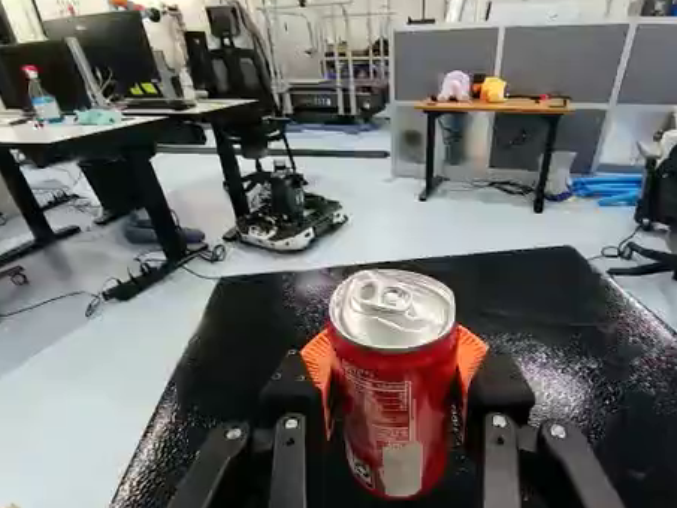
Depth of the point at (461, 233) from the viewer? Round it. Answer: 2.3 m.
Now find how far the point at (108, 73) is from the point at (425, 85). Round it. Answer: 2.1 m.
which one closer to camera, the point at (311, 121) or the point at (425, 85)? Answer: The point at (425, 85).
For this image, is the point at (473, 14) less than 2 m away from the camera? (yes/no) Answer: No.
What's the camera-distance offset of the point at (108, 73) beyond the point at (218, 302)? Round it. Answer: 1.6 m.
